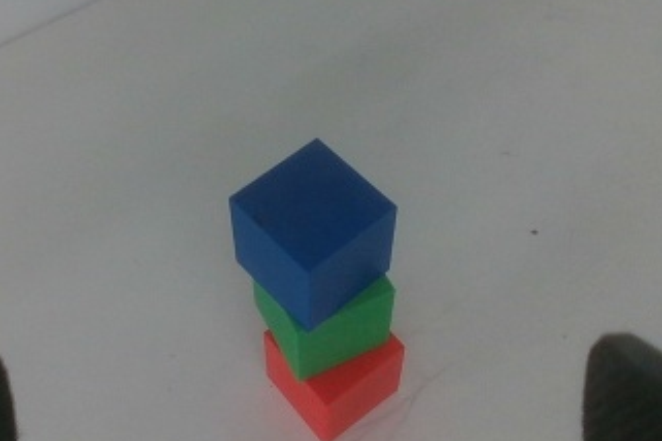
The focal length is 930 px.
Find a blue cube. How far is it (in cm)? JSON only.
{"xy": [312, 213], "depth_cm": 37.6}
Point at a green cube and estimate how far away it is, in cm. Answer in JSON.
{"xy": [349, 334], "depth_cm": 42.5}
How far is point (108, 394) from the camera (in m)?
0.514
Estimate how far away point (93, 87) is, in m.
0.661
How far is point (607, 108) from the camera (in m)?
0.611
